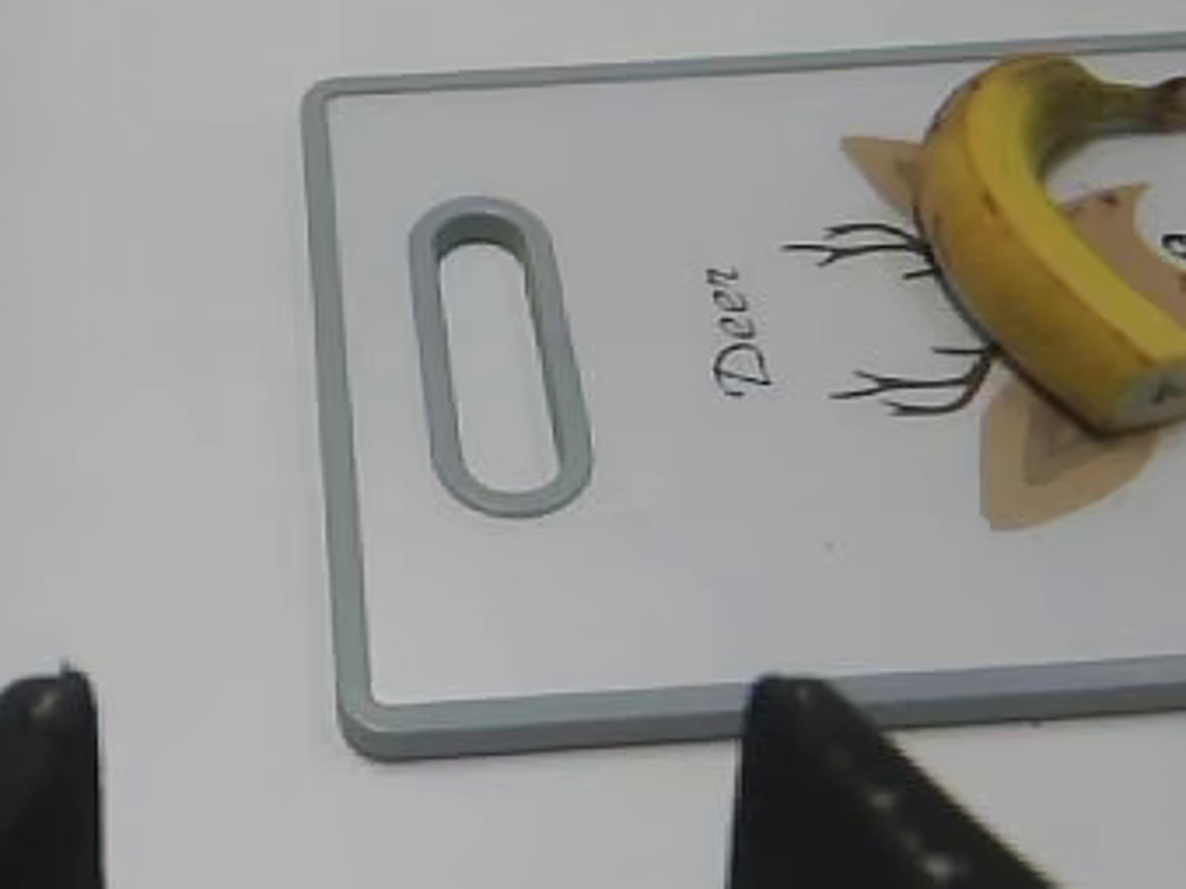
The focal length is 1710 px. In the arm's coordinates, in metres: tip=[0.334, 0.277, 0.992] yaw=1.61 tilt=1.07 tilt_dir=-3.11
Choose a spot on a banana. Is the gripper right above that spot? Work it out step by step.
Banana: pixel (1037, 246)
Spot straight below the gripper: below the picture
Gap right in the picture ≈ 0.166 m
Gap up in the picture ≈ 0.256 m
Picture right, in the arm's axes = (cos(yaw), sin(yaw)) = (cos(1.61), sin(1.61)) = (-0.039, 0.999)
Picture up, in the arm's axes = (-sin(yaw), cos(yaw)) = (-0.999, -0.039)
Move = gap right × picture right + gap up × picture up = 0.166 × (-0.039, 0.999) + 0.256 × (-0.999, -0.039) = (-0.262, 0.156) m
New position = tip + move = (0.334, 0.277) + (-0.262, 0.156) = (0.072, 0.433) m
Length of the move = √((-0.262)² + 0.156²) = 0.305 m
Lined up (within 0.02 m)? 0.305 ≥ 0.02, so no
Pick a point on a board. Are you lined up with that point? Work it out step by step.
Board: pixel (655, 579)
Spot straight below the gripper: below the picture
Gap right in the picture ≈ 0.066 m
Gap up in the picture ≈ 0.176 m
Picture right, in the arm's axes = (cos(yaw), sin(yaw)) = (cos(1.61), sin(1.61)) = (-0.039, 0.999)
Picture up, in the arm's axes = (-sin(yaw), cos(yaw)) = (-0.999, -0.039)
Move = gap right × picture right + gap up × picture up = 0.066 × (-0.039, 0.999) + 0.176 × (-0.999, -0.039) = (-0.178, 0.059) m
New position = tip + move = (0.334, 0.277) + (-0.178, 0.059) = (0.156, 0.336) m
Length of the move = √((-0.178)² + 0.059²) = 0.188 m
Lined up (within 0.02 m)? 0.188 ≥ 0.02, so no
